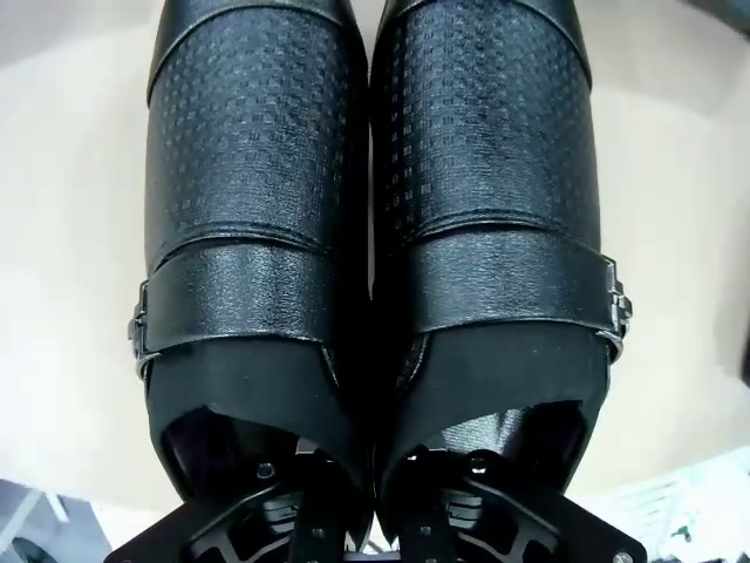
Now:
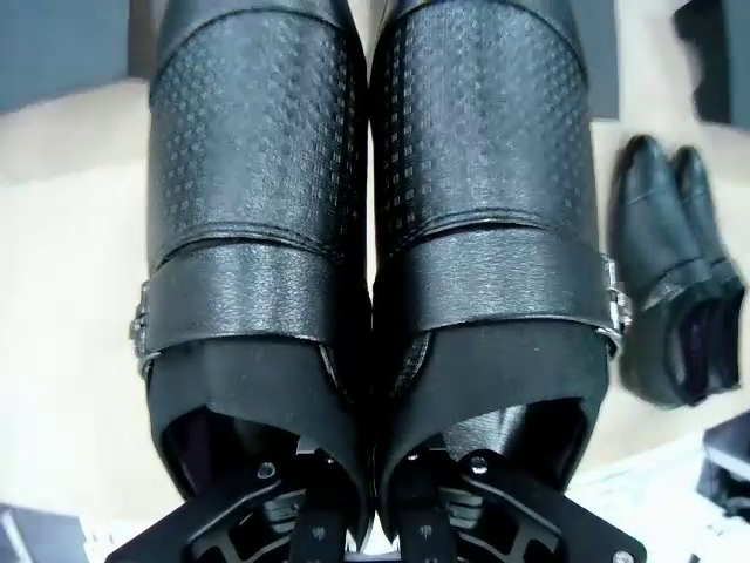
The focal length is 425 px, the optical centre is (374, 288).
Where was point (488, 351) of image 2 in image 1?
moved
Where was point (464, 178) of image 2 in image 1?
moved
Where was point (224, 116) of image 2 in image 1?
moved
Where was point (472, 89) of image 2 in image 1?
moved
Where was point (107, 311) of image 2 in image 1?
[91, 244]
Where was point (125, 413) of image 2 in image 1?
[122, 385]
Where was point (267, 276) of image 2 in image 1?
moved
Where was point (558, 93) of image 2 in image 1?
moved
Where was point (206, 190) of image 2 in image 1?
moved
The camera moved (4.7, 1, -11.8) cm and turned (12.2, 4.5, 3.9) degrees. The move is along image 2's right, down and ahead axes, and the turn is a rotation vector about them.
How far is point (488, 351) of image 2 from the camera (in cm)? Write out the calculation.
In image 1: it moved, so can't triangulate
Depth by eye ≈ 8.9 cm
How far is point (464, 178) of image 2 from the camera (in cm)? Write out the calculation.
In image 1: it moved, so can't triangulate
Depth by eye ≈ 9.8 cm
